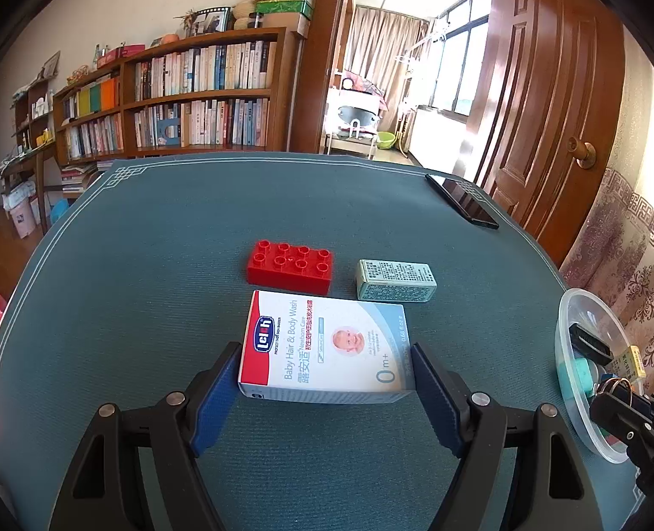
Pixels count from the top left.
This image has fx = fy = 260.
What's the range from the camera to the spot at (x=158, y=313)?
16.4 cm.
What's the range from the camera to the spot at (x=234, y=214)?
27.1 cm.
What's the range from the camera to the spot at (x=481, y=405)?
6.5 cm.
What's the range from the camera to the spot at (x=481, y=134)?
91.9 cm.
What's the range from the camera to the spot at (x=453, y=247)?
28.8 cm.
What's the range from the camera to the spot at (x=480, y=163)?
93.8 cm.
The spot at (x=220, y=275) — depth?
20.2 cm.
